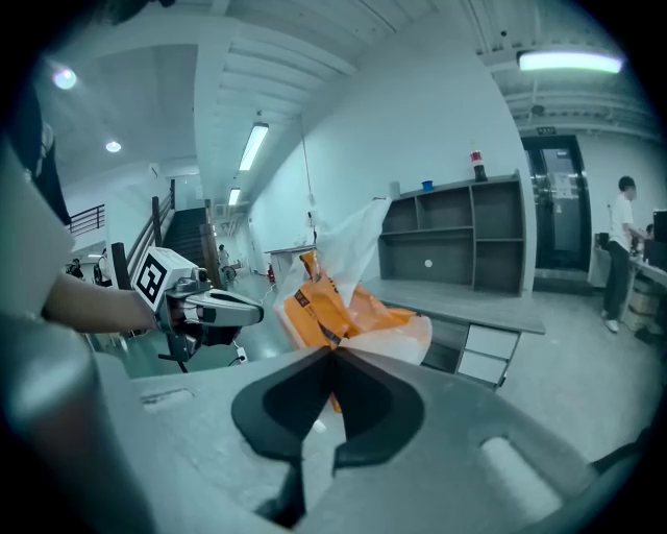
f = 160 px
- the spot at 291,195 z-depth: 228.1cm
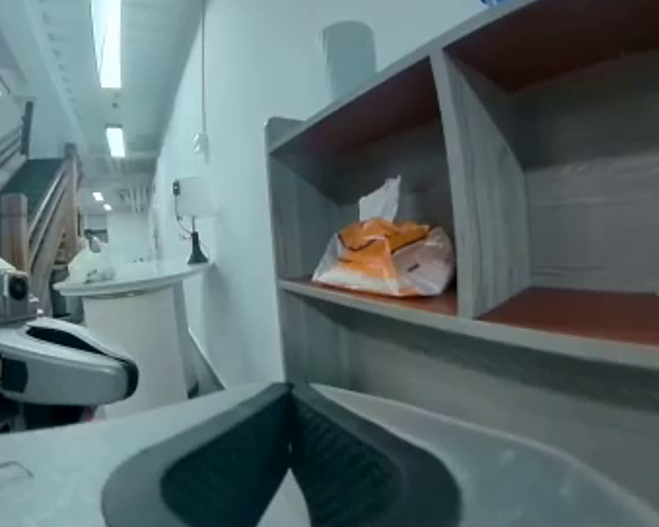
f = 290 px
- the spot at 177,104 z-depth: 201.6cm
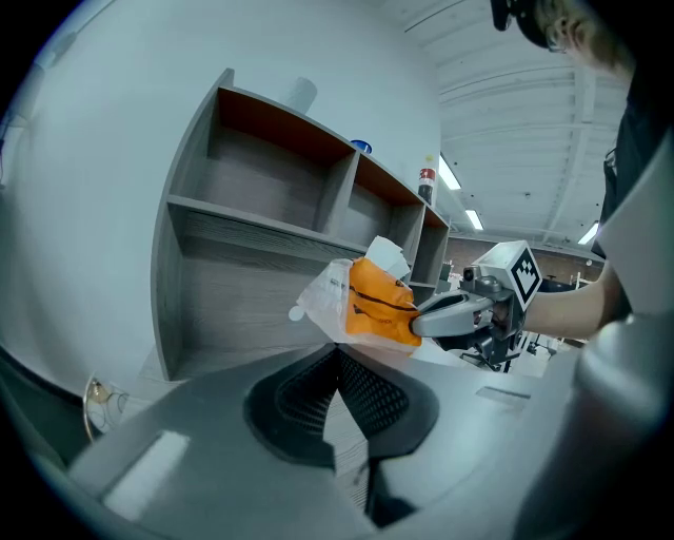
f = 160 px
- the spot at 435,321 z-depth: 16.3cm
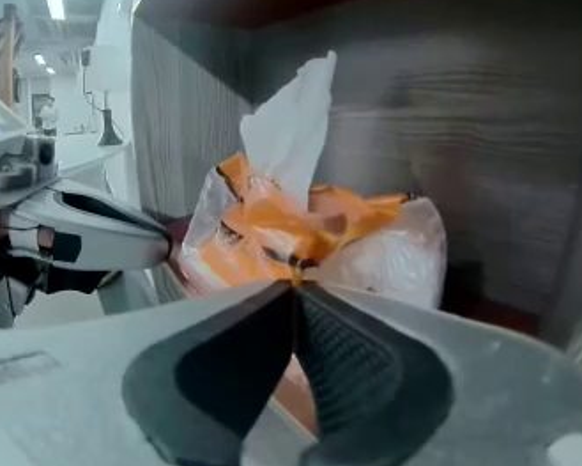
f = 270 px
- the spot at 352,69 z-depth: 17.2cm
